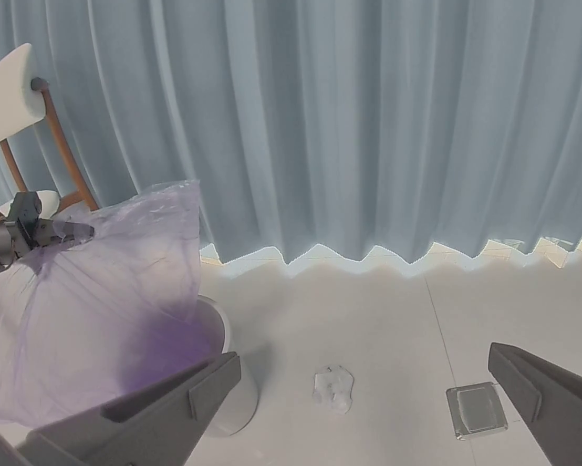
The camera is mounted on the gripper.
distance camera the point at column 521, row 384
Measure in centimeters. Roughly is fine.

6 centimeters

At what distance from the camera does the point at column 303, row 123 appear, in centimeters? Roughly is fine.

69 centimeters

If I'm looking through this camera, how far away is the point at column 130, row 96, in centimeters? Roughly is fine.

67 centimeters

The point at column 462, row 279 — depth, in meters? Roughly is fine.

0.72 meters

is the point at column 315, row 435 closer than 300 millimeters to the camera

nope

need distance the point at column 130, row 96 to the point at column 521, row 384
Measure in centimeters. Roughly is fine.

90 centimeters

